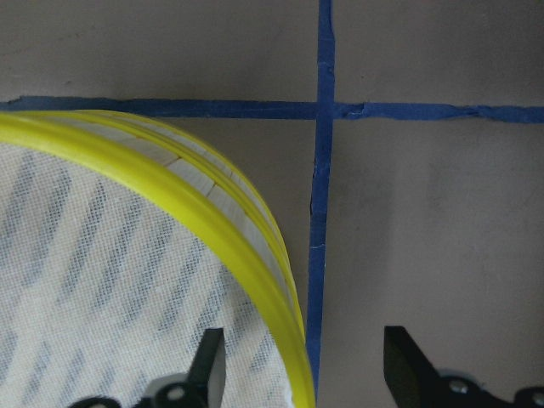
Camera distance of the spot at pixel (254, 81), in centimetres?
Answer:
about 22.4 centimetres
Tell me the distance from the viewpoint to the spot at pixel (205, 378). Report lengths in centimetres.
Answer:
about 11.5 centimetres
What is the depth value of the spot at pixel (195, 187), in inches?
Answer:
about 5.2 inches
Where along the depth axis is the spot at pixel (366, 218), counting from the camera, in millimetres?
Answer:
about 245 millimetres
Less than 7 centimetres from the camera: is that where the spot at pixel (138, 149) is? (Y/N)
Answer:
N
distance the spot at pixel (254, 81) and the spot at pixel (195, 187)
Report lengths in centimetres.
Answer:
about 11.4 centimetres
